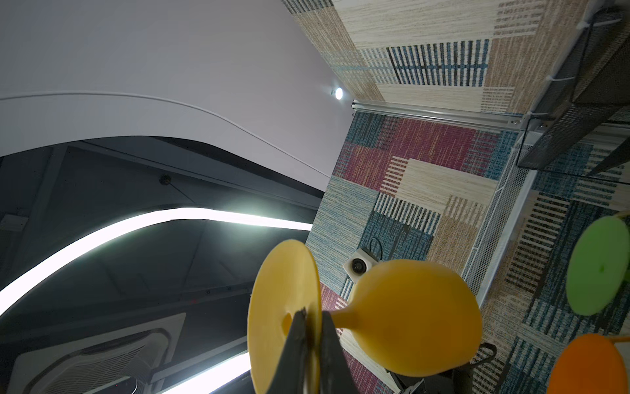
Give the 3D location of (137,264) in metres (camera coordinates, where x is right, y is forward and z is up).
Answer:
(-1.768, 2.246, -0.664)

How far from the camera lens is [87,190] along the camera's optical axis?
179.1cm

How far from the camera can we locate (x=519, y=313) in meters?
0.57

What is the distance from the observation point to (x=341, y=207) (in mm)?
891

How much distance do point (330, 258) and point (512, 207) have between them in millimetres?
580

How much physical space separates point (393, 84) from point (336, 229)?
51.8 cm

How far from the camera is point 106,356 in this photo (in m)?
1.58

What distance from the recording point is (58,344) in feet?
4.57

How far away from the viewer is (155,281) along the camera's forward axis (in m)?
2.43

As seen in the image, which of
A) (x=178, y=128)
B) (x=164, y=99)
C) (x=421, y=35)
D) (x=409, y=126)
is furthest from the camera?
(x=178, y=128)

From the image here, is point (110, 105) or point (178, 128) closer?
point (110, 105)

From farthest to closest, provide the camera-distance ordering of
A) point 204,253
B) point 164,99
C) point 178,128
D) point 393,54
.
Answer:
1. point 204,253
2. point 178,128
3. point 164,99
4. point 393,54

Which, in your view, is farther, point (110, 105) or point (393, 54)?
point (110, 105)

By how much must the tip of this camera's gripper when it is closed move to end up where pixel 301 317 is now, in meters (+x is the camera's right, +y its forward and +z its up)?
(-0.003, -0.010, 0.007)

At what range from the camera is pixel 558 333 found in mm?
534

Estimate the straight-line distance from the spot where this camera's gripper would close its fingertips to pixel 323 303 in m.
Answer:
0.85

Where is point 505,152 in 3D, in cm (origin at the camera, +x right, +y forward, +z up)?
(57.1, 65.1, 11.6)

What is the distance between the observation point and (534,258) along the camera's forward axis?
57.9 cm

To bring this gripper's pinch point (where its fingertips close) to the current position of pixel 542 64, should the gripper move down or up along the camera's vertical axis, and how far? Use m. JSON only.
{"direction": "up", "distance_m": 0.298}

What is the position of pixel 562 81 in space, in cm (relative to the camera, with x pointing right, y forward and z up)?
(46.6, 41.1, 19.5)

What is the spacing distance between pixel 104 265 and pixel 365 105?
2578 millimetres

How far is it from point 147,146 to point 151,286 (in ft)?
4.99

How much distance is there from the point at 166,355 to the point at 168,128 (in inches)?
72.60

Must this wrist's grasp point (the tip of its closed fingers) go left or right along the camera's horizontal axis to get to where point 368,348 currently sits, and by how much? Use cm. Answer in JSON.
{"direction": "right", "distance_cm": 3.6}

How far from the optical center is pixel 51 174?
139.9cm

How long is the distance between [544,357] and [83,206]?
275.0 cm

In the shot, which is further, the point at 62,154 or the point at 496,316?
the point at 62,154
